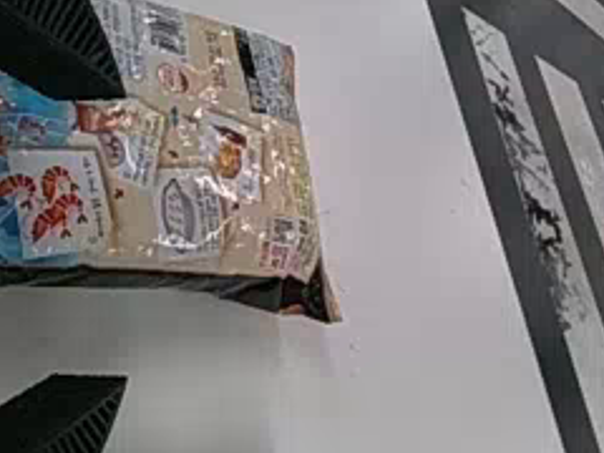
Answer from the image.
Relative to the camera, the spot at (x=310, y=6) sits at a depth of 44.7cm.
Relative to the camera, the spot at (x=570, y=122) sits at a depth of 314.0cm.
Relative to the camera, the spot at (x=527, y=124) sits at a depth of 268.0cm.
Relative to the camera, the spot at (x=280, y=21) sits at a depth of 41.2cm.
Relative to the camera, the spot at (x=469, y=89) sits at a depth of 239.9cm.
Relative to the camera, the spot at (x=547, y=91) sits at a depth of 306.8cm.
